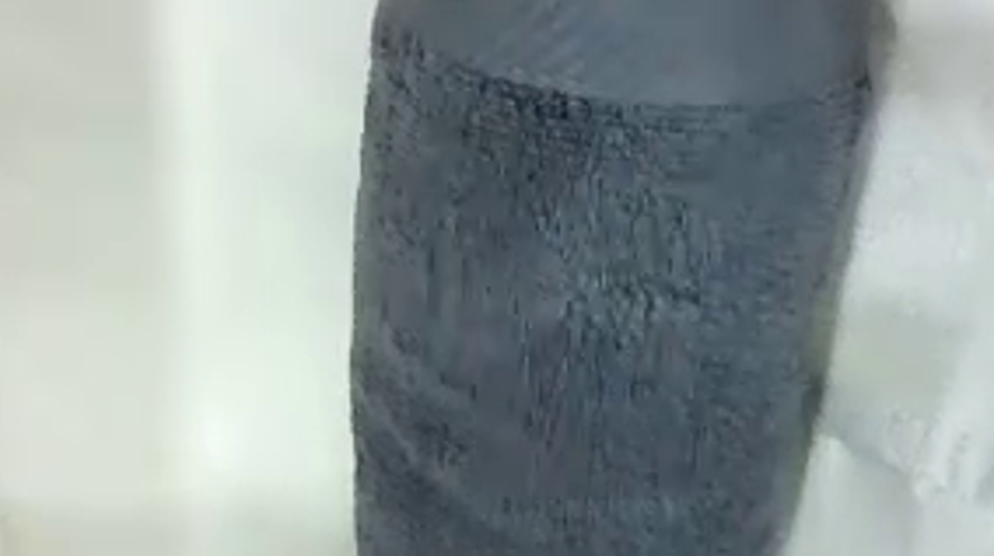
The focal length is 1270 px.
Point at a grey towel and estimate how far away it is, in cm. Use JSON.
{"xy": [593, 333], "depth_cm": 19.1}
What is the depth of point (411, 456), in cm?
21.2
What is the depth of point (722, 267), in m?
0.191
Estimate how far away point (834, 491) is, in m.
0.277
